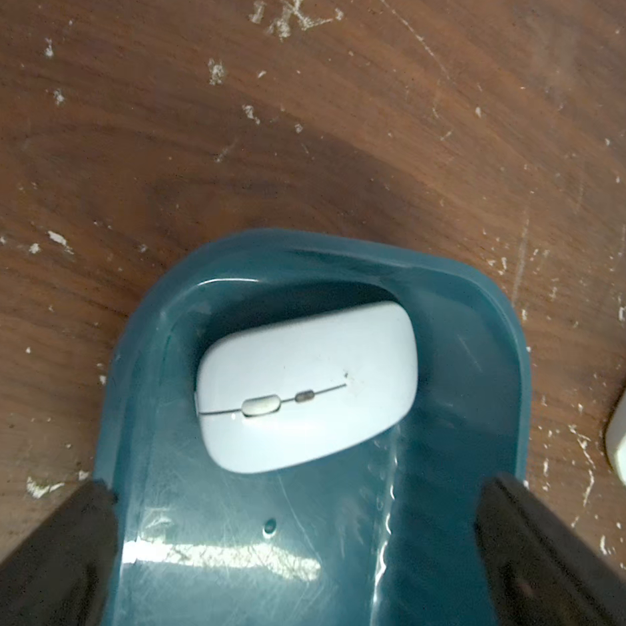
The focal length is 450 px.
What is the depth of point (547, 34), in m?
0.281
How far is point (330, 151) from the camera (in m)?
0.220
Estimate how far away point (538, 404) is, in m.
0.279
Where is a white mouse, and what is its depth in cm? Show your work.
Pixel: (304, 384)
Edges: (294, 319), (323, 456)
Span in the image = √((323 − 294)² + (456 − 319)²) = 140 px
Actual span ≈ 5.5 cm
Distance from the camera = focal length × actual span ÷ span in the image = 450 × 5.5 ÷ 140 = 17.7 cm
